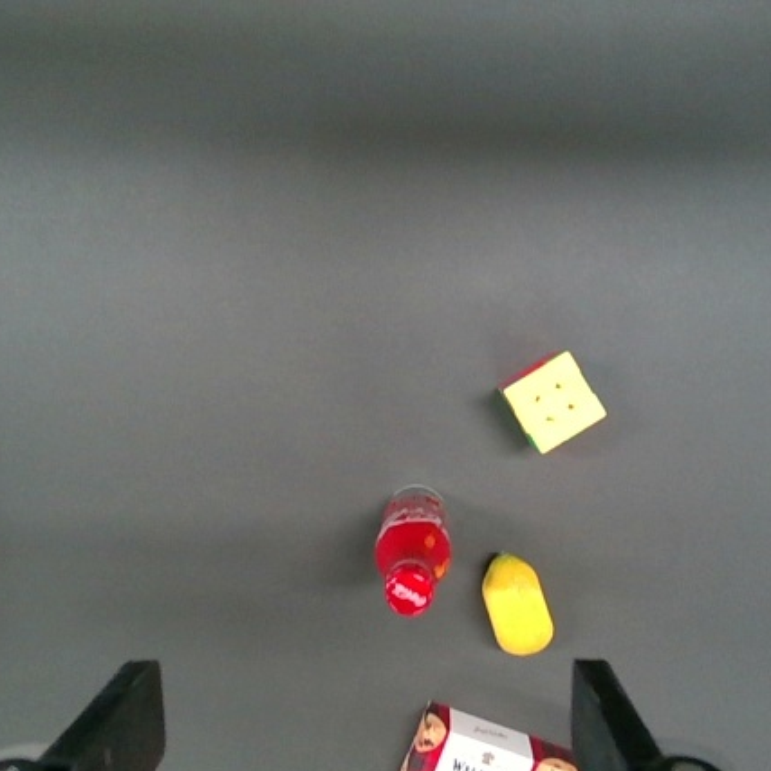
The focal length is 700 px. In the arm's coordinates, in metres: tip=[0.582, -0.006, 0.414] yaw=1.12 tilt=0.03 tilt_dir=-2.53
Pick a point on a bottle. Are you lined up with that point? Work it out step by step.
Bottle: pixel (414, 546)
Where the gripper would land: (410, 441)
Offset right in the picture ≈ 0.006 m
Offset up in the picture ≈ -0.051 m
Picture right, in the arm's axes = (cos(yaw), sin(yaw)) = (cos(1.12), sin(1.12)) = (0.436, 0.900)
Picture up, in the arm's axes = (-sin(yaw), cos(yaw)) = (-0.900, 0.436)
Move = offset right × picture right + offset up × picture up = 0.006 × (0.436, 0.900) + (-0.051) × (-0.900, 0.436) = (0.049, -0.017) m
Target = tip + move = (0.582, -0.006) + (0.049, -0.017) = (0.631, -0.023) m
Distance to move = √(0.049² + (-0.017)²) = 0.052 m
Lined up (within 0.02 m)? 0.052 ≥ 0.02, so no
